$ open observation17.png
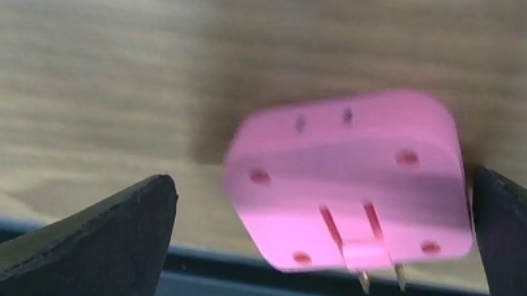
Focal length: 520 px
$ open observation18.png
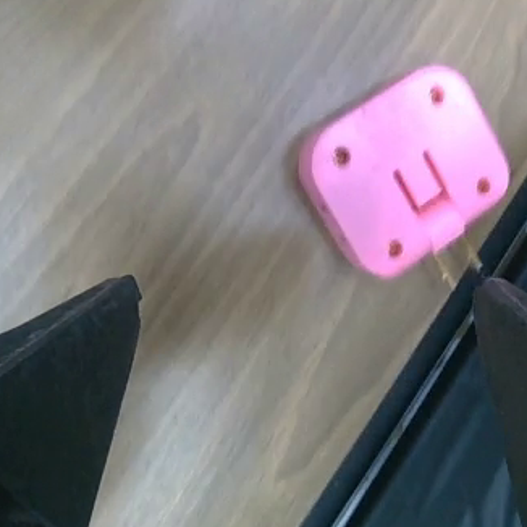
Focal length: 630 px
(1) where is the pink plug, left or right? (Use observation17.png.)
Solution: right
